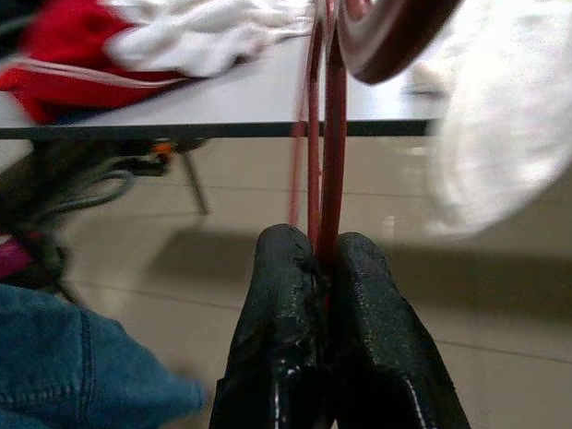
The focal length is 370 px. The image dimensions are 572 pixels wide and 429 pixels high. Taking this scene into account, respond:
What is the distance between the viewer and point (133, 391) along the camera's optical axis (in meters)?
0.41

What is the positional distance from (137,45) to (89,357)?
32.8cm

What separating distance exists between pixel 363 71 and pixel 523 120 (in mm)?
254

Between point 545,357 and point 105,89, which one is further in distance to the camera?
point 545,357

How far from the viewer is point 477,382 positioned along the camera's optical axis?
816mm

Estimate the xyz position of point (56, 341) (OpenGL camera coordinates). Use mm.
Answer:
(-211, -117, -346)

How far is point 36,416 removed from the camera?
319 mm

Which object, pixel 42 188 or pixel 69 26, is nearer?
pixel 69 26

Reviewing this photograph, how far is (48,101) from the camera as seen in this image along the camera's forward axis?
0.40 metres

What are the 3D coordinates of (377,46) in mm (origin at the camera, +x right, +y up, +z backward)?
(14, 25, -55)

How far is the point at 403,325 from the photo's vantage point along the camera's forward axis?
0.203ft

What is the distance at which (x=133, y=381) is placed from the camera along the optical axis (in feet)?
1.35

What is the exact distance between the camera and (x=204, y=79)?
1.497 feet

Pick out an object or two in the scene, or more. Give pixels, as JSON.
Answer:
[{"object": "dark red wire hanger", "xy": [327, 160]}]

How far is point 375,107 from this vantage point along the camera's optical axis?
312mm

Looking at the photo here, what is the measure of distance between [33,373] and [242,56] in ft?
1.36

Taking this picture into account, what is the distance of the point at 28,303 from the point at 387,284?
14.65 inches

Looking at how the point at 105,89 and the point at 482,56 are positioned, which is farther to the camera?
the point at 105,89
